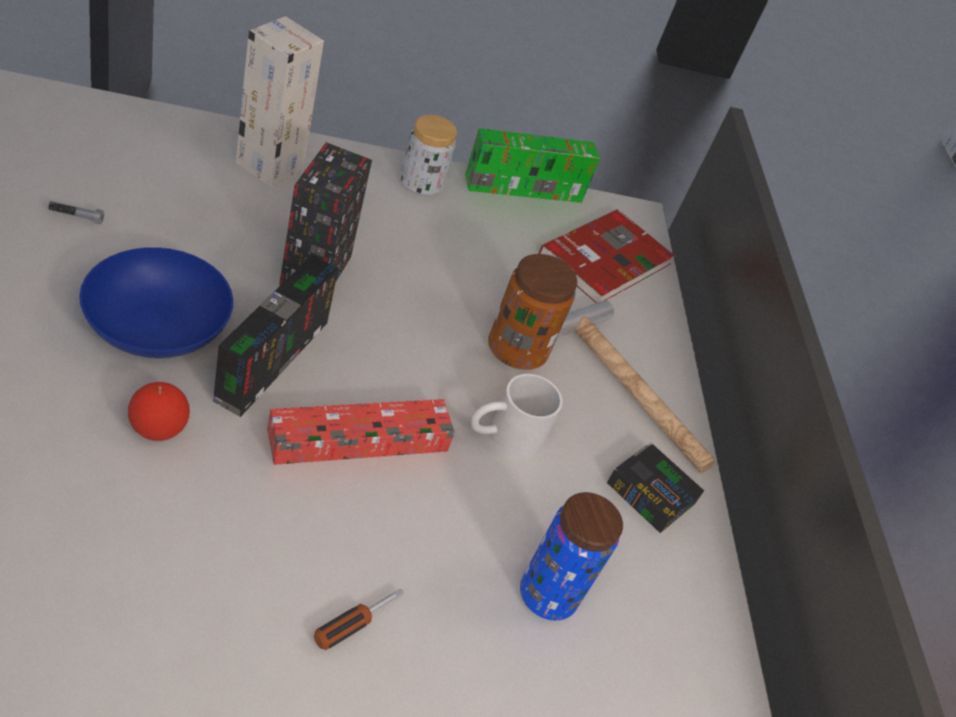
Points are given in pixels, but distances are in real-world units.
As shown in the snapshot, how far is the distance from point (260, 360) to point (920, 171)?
11.258ft

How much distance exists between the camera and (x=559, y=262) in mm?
1258

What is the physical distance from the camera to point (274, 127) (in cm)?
135.9

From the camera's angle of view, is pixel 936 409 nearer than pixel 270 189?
No

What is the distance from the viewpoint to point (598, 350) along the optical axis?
4.412 ft

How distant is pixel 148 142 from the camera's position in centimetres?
142.7

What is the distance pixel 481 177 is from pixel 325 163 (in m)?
0.348

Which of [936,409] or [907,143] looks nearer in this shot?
[936,409]

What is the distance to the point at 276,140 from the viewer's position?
4.495 feet

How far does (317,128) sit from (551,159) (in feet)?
5.769

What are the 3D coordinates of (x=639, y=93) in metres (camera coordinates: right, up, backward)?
(0.590, 0.964, -3.746)

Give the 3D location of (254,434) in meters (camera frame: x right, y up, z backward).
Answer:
(-0.248, -0.084, -1.138)

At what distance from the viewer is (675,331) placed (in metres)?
1.436

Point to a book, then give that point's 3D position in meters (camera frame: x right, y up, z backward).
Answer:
(609, 255), at (0.190, 0.149, -1.487)

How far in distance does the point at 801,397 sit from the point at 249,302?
0.670 metres

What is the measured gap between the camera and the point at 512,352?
128.4 cm

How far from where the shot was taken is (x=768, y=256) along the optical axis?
51.98 inches

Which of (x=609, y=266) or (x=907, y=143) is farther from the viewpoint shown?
(x=907, y=143)
